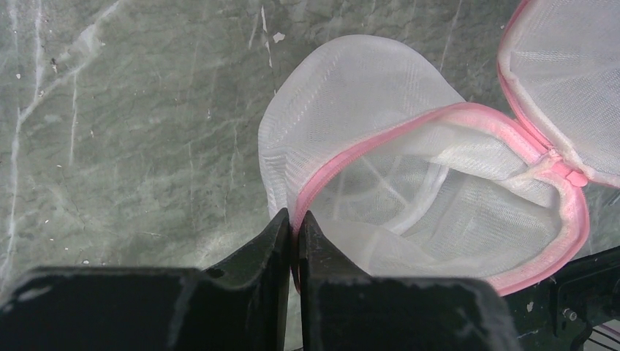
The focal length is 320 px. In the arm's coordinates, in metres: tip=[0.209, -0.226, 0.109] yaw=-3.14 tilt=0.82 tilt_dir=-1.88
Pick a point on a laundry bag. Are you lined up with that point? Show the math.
Laundry bag: pixel (438, 184)
Spot straight below the gripper: (262, 185)
Offset right in the picture: about 0.124 m
Offset up in the picture: about 0.003 m
Picture right, in the arm's axes = (cos(yaw), sin(yaw)) = (cos(-3.14), sin(-3.14)) = (-1.000, -0.002)
Picture up, in the arm's axes = (-sin(yaw), cos(yaw)) = (0.002, -1.000)
Move = offset right * picture right + offset up * picture up = 0.124 * (-1.000, -0.002) + 0.003 * (0.002, -1.000) = (-0.124, -0.003) m
Target = tip + move = (0.209, -0.226) + (-0.124, -0.003) = (0.085, -0.229) m
Distance to move = sqrt((-0.124)^2 + (-0.003)^2) = 0.124 m
Lined up (within 0.02 m)? 0.124 >= 0.02, so no
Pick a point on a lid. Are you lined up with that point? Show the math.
Lid: pixel (537, 73)
Spot straight below the gripper: (262, 185)
Offset right in the picture: about 0.148 m
Offset up in the picture: about 0.076 m
Picture right, in the arm's axes = (cos(yaw), sin(yaw)) = (cos(-3.14), sin(-3.14)) = (-1.000, -0.002)
Picture up, in the arm's axes = (-sin(yaw), cos(yaw)) = (0.002, -1.000)
Move = offset right * picture right + offset up * picture up = 0.148 * (-1.000, -0.002) + 0.076 * (0.002, -1.000) = (-0.148, -0.076) m
Target = tip + move = (0.209, -0.226) + (-0.148, -0.076) = (0.061, -0.302) m
Distance to move = sqrt((-0.148)^2 + (-0.076)^2) = 0.166 m
Lined up (within 0.02 m)? 0.166 >= 0.02, so no
